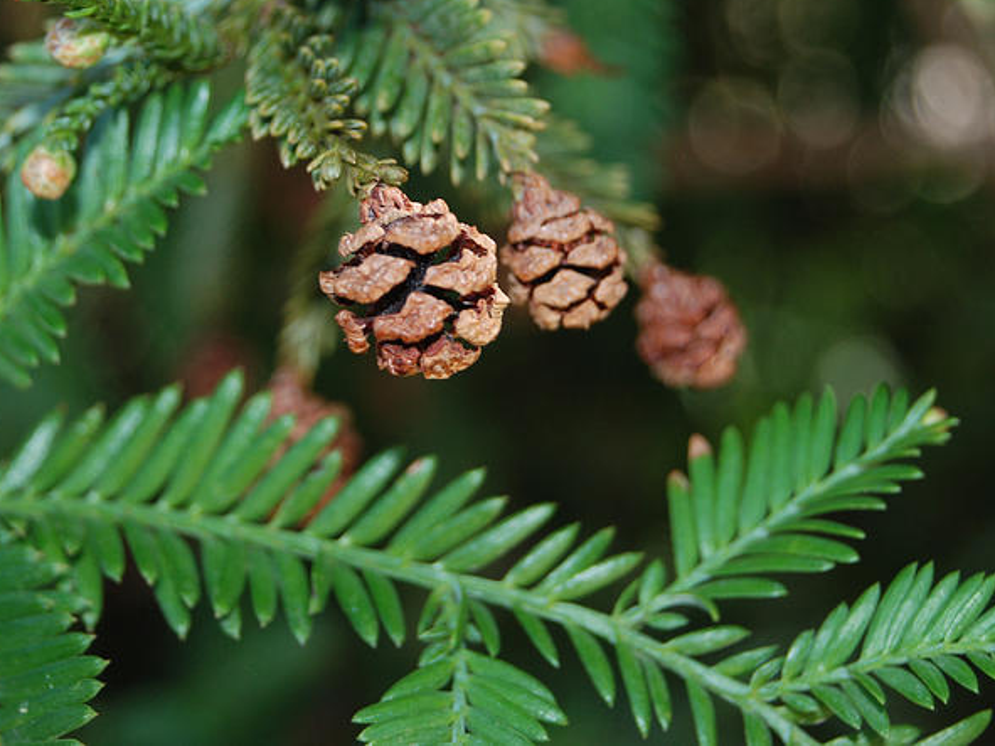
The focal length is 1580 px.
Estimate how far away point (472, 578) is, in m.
0.180
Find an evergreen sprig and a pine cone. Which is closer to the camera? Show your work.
Evergreen sprig: pixel (475, 538), depth ≈ 18.9 cm
Pine cone: pixel (416, 287), depth ≈ 15.0 cm
Depths: 15.0 < 18.9
Closer to the camera: pine cone
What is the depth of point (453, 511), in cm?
18.1
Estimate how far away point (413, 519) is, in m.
0.181
